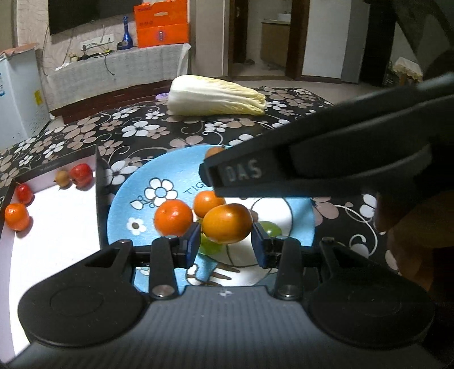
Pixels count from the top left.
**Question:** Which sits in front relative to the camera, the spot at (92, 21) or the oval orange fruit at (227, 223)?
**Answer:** the oval orange fruit at (227, 223)

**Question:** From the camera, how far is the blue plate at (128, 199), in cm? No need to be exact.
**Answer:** 22 centimeters

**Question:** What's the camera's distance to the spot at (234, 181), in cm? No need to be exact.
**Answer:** 8 centimeters

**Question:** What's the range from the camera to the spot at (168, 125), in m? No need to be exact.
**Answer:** 0.40 meters

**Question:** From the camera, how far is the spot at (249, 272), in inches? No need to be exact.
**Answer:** 7 inches

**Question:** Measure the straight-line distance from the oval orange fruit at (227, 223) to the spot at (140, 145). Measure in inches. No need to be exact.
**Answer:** 10 inches

